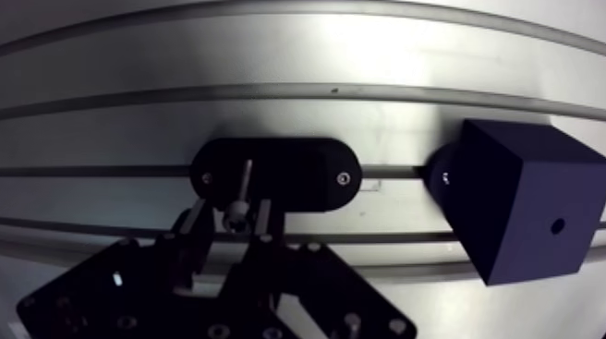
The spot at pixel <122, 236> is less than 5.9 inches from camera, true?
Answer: No.
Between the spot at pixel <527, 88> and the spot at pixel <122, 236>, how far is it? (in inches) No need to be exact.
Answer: Estimated: 12 inches.
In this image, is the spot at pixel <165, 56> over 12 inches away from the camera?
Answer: No.
